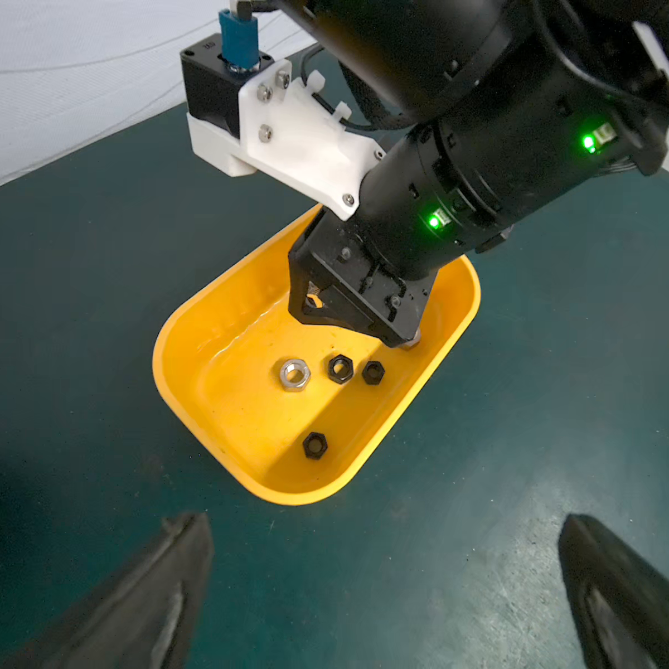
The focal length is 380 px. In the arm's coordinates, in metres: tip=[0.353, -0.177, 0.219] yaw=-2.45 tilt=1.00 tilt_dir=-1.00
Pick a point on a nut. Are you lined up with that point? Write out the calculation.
Nut: at (340, 365)
Going straight down, the gripper lands at: (334, 546)
Gap right in the image ≈ -0.002 m
Gap up in the image ≈ 0.130 m
Image right, in the arm's axes = (cos(yaw), sin(yaw)) = (cos(-2.45), sin(-2.45)) = (-0.770, -0.638)
Image up, in the arm's axes = (-sin(yaw), cos(yaw)) = (0.638, -0.770)
Move = gap right · image right + gap up · image up = -0.002 · (-0.770, -0.638) + 0.130 · (0.638, -0.770) = (0.084, -0.099) m
New position = tip + move = (0.353, -0.177) + (0.084, -0.099) = (0.437, -0.276) m
Length of the move = √(0.084² + (-0.099)²) = 0.130 m
Lined up (within 0.02 m)? 0.130 ≥ 0.02, so no
